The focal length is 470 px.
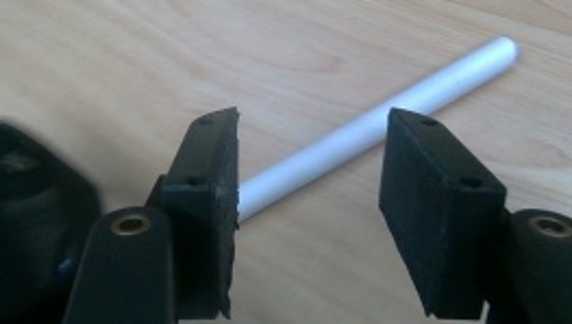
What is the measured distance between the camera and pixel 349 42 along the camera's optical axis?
0.200 metres

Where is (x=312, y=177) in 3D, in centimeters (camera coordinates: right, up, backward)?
(0.9, -0.5, -17.7)

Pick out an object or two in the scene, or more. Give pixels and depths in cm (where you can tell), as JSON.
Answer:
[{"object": "pouch", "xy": [9, 183], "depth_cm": 13.1}, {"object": "stick", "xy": [412, 101]}]

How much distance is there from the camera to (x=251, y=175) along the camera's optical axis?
0.186m

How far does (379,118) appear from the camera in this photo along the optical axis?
0.177 metres

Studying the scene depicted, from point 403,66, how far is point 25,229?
0.486ft

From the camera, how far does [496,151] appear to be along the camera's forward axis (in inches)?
7.01

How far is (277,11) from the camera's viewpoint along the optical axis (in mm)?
210

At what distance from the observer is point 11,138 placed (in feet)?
0.452

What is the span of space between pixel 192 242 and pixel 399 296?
10.7 centimetres

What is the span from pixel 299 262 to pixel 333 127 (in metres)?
0.054

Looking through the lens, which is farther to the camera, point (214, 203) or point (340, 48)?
point (340, 48)

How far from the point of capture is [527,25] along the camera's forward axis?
193mm

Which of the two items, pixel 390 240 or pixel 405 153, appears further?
pixel 390 240

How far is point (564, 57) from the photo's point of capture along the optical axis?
0.613ft

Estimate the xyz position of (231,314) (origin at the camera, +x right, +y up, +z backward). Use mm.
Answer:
(-19, -53, -170)

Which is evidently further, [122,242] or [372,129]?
[372,129]

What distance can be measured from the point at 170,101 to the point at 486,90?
0.129m
